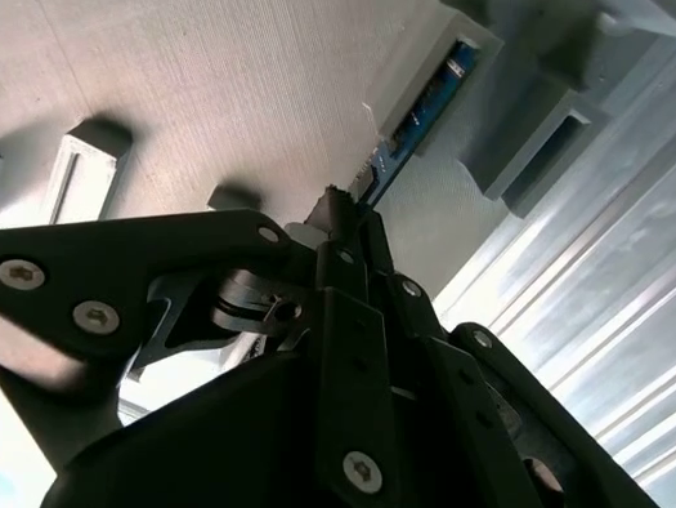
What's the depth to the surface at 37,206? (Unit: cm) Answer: 17.6 centimetres.
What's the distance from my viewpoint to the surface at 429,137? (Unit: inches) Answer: 5.5 inches.
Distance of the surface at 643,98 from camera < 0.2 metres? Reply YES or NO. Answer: YES.
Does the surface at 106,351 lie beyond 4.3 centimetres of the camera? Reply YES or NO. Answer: YES.
